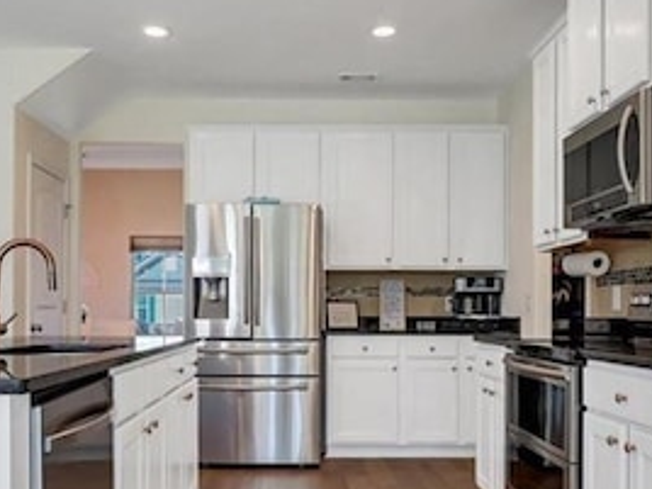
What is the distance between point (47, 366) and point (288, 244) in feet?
10.3

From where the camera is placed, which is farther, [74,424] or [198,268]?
[198,268]

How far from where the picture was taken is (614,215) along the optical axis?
2476 mm

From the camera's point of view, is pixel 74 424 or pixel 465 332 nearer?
pixel 74 424

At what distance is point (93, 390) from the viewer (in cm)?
160

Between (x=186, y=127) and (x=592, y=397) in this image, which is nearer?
(x=592, y=397)

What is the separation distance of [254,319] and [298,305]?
0.31 meters

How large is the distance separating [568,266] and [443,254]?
189 centimetres

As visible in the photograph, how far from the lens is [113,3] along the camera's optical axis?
12.3 ft

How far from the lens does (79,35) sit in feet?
13.7

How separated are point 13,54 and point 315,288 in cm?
247

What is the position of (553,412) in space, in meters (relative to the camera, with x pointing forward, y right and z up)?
(2.39, 0.82, -0.62)

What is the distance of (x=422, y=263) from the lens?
198 inches

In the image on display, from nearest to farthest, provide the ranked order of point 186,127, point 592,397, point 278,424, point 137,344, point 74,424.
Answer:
1. point 74,424
2. point 592,397
3. point 137,344
4. point 278,424
5. point 186,127

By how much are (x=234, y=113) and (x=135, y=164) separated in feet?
10.4

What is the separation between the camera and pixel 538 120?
3.64 metres

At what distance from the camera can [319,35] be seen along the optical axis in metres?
4.16

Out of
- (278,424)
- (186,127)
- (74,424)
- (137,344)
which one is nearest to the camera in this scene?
(74,424)

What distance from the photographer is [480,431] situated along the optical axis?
3392 millimetres

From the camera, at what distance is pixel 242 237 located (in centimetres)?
456

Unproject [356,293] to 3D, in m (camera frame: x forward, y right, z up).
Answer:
(5.31, 0.23, -0.42)

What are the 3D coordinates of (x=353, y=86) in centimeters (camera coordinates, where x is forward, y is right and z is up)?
(507, 19, 112)

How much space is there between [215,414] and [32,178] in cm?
207
